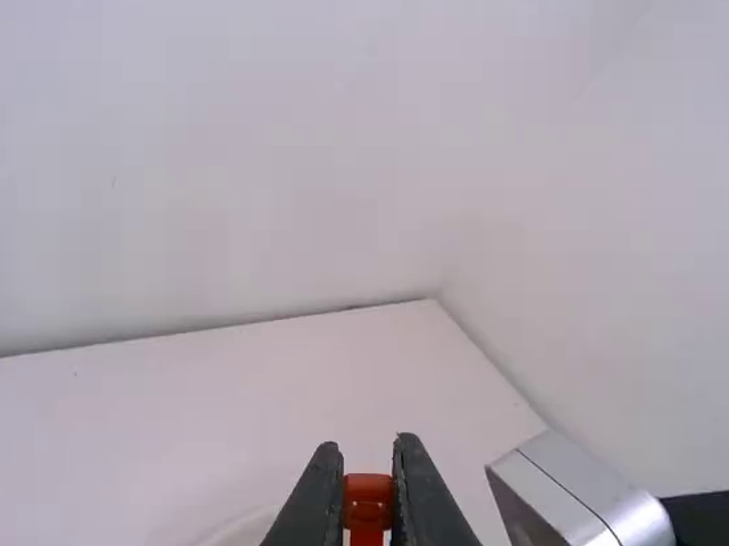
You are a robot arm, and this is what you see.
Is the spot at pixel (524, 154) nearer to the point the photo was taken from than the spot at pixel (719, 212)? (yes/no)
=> no
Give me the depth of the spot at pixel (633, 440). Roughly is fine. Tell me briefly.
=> The depth is 827 millimeters.
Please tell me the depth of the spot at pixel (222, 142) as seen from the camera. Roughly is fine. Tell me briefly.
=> It's roughly 499 millimeters from the lens.
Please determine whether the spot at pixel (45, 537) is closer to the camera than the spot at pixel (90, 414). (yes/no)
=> yes
